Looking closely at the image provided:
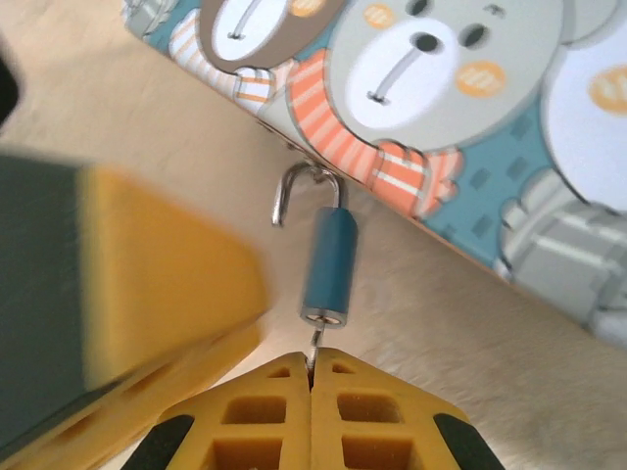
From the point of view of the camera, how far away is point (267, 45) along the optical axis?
9.2cm

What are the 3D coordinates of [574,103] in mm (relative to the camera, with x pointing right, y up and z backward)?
(40, 20, -58)

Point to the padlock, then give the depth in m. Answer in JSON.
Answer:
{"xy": [328, 259], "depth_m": 0.103}

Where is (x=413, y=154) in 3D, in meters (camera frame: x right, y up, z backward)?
(0.018, 0.014, -0.069)

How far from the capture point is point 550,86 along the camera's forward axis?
60 mm

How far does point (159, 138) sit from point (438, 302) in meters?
0.180

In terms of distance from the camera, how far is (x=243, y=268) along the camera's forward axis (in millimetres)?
77

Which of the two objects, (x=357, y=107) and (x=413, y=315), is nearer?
(x=357, y=107)

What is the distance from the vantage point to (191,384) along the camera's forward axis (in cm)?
9.4

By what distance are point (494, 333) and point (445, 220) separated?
76 mm

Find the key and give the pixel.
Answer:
[315, 341]

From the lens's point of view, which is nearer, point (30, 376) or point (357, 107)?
point (30, 376)

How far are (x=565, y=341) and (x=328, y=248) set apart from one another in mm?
76

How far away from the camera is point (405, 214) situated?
0.069 m

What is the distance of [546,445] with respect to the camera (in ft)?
0.364

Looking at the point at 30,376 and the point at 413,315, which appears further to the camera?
the point at 413,315

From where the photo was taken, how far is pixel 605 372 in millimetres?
107

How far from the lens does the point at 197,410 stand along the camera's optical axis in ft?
0.216

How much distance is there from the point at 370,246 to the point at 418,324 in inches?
1.33

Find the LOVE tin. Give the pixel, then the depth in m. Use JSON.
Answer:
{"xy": [441, 108], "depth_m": 0.069}
